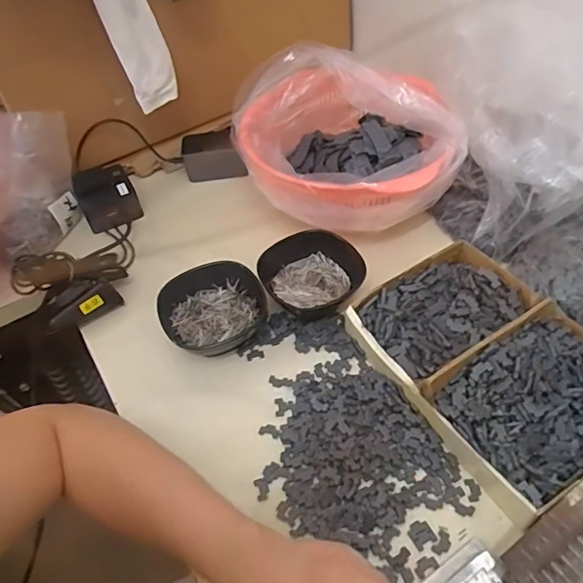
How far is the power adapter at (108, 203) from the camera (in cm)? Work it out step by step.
Opposite edges: (95, 167), (117, 227)
Physical size ≈ 8.8 cm
Size in pixels = √((117 - 95)² + (227 - 167)²) = 64 px
Focal length ≈ 490 px
Distance = focal length × physical size / size in pixels = 490 × 8.8 / 64 = 67.4 cm
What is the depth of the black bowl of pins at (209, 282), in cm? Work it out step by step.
Opposite edges: (156, 308), (267, 308)
Physical size ≈ 12.0 cm
Size in pixels = 267 - 156 = 111 px
Distance = focal length × physical size / size in pixels = 490 × 12.0 / 111 = 53.0 cm
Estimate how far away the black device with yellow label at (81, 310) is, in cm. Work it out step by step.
Opposite edges: (48, 328), (118, 292)
Physical size ≈ 9.0 cm
Size in pixels = √((118 - 48)² + (328 - 292)²) = 79 px
Distance = focal length × physical size / size in pixels = 490 × 9.0 / 79 = 55.8 cm
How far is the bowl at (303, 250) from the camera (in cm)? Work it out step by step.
Opposite edges: (276, 302), (344, 239)
Physical size ≈ 10.5 cm
Size in pixels = √((344 - 276)² + (302 - 239)²) = 93 px
Distance = focal length × physical size / size in pixels = 490 × 10.5 / 93 = 55.3 cm
